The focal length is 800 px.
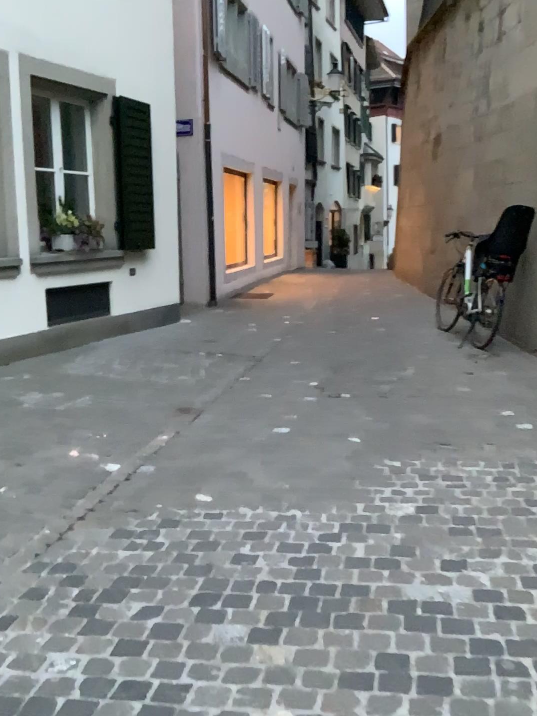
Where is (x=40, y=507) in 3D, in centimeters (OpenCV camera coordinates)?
(-104, 68, 366)

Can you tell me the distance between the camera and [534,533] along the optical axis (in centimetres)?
317

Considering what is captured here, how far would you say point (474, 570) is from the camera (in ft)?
9.43

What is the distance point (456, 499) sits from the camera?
359cm

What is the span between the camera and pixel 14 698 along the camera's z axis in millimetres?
2233

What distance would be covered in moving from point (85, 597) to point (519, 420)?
2.97 metres

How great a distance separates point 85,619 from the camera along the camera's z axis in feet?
8.70

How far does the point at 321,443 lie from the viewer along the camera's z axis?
452 cm

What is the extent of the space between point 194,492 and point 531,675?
1.94 m

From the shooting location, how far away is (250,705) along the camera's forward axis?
7.10ft

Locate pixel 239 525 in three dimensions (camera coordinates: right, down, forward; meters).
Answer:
(-0.13, 0.72, 3.40)

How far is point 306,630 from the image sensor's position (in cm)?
253

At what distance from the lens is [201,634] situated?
8.32 feet

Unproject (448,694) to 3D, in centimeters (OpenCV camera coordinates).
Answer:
(49, 91, 216)

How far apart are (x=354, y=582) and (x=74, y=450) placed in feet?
7.00
